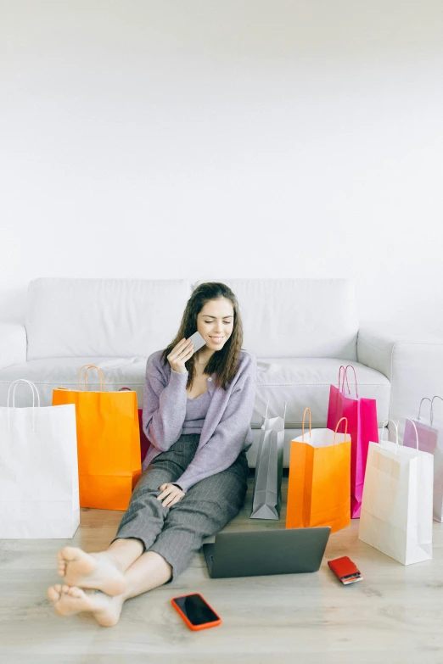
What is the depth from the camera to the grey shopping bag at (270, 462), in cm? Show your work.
Edges: (267, 404), (255, 519)
True span across the line of sight ~ 38.3 cm
Apparent span = sqrt((267 - 255)**2 + (519 - 404)**2) = 116 px
Focal length ~ 540 px
Depth = focal length * true span / apparent span = 540 * 38.3 / 116 = 178.3 cm
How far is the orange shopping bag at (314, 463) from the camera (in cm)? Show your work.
Edges: (307, 408), (299, 528)
True span across the line of sight ~ 35.6 cm
Apparent span = sqrt((307 - 299)**2 + (528 - 408)**2) = 120 px
Depth = focal length * true span / apparent span = 540 * 35.6 / 120 = 160.2 cm
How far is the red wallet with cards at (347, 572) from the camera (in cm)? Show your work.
Edges: (336, 558), (353, 583)
True span across the line of sight ~ 7.8 cm
Apparent span = sqrt((353 - 336)**2 + (583 - 558)**2) = 30 px
Depth = focal length * true span / apparent span = 540 * 7.8 / 30 = 140.4 cm
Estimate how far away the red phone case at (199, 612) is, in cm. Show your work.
Edges: (171, 600), (221, 623)
True span across the line of sight ~ 12.2 cm
Apparent span = sqrt((221 - 171)**2 + (623 - 600)**2) = 55 px
Depth = focal length * true span / apparent span = 540 * 12.2 / 55 = 119.8 cm
